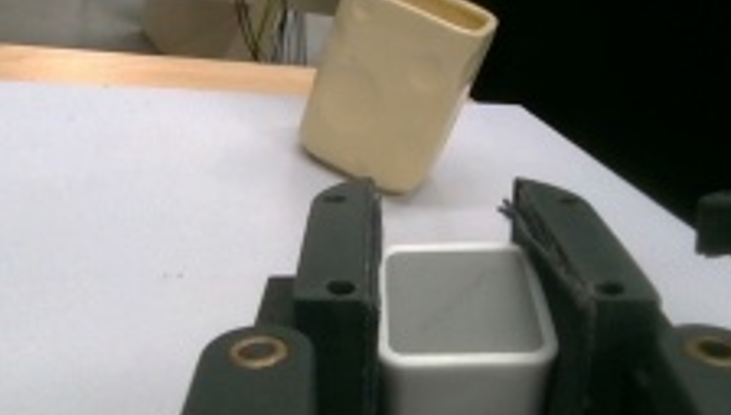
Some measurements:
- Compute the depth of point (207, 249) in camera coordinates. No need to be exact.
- 32 cm
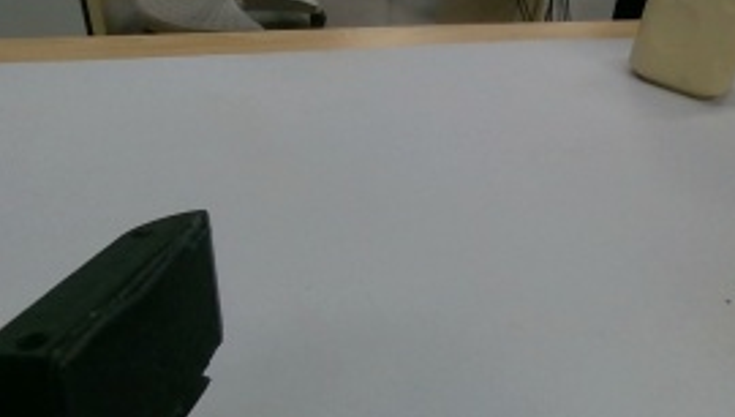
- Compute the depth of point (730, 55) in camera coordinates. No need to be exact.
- 42 cm
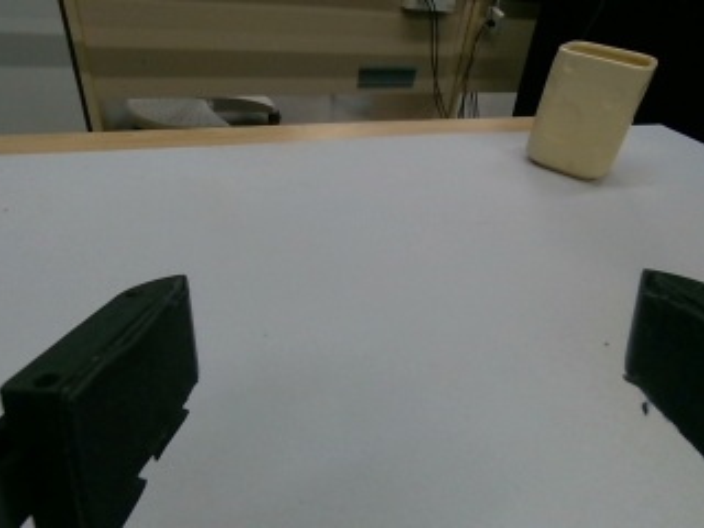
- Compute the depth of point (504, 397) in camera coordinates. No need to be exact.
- 23 cm
